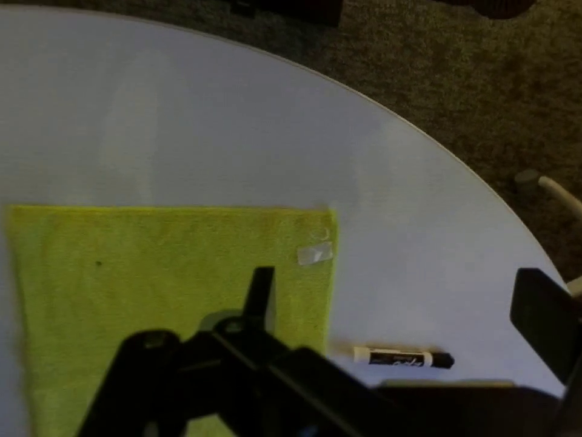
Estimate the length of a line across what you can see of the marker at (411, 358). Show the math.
Actual span ≈ 11.9 cm
Opposite edges: (353, 354), (454, 361)
Span in pixels = sqrt((454 - 353)^2 + (361 - 354)^2) = 101 px
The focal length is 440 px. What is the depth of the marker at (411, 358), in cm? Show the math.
Depth = focal length * actual span / span in pixels = 440 * 11.9 / 101 = 51.8 cm
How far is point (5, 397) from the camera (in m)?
0.482
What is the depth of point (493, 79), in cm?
120.5
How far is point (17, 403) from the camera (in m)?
0.487
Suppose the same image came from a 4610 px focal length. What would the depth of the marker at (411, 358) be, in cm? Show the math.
Depth = focal length * actual span / span in pixels = 4610 * 11.9 / 101 = 543.2 cm
